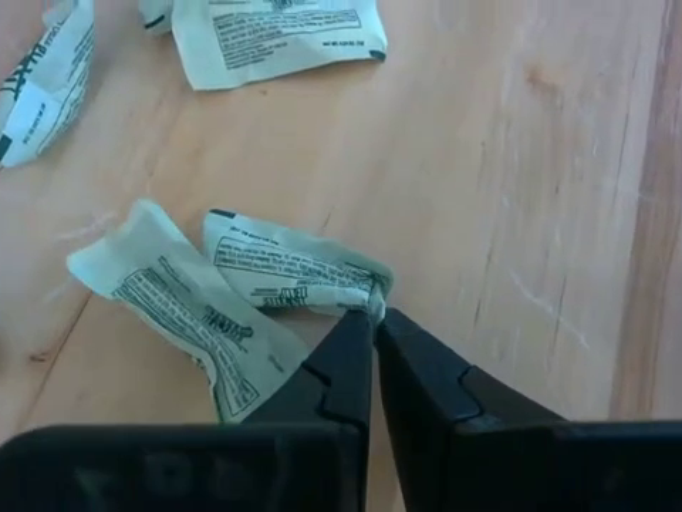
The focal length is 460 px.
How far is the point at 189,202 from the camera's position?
0.125 meters

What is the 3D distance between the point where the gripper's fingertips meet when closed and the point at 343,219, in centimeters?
3.2

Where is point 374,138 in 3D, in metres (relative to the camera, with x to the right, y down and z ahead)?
(0.009, -0.033, 0.130)

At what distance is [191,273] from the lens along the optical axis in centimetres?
11.4

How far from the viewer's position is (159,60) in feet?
0.455

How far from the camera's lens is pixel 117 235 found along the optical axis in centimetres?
11.8

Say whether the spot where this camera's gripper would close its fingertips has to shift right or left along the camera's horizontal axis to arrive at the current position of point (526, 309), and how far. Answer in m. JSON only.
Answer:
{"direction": "right", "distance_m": 0.036}

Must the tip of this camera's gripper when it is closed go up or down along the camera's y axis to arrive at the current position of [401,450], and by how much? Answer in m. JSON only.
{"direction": "down", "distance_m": 0.018}

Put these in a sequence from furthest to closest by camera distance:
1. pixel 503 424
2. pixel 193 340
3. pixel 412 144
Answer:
pixel 412 144, pixel 193 340, pixel 503 424

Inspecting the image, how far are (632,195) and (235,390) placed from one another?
0.115m

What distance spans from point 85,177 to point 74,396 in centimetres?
5.8

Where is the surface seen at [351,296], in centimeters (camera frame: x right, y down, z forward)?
(0.3, 1.0, 11.1)

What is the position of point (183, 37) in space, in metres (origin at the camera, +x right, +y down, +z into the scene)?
(-0.044, -0.062, 0.130)

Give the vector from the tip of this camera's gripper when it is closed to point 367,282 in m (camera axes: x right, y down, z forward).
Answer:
(-0.004, -0.011, 0.004)

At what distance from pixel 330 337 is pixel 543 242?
0.067 m

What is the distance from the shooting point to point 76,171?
0.128m

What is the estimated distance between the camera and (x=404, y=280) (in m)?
0.118

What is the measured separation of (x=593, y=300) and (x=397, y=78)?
8.2 cm

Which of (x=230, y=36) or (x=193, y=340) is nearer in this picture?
(x=193, y=340)

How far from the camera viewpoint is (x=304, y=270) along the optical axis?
0.114 meters

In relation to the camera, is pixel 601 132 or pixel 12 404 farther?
pixel 601 132

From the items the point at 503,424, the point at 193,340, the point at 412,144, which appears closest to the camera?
the point at 503,424

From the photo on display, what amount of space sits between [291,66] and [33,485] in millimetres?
123

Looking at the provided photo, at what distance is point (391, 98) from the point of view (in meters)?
0.134

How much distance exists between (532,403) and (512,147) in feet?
0.278

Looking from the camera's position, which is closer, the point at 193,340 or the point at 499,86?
the point at 193,340

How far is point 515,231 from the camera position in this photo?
0.122 meters
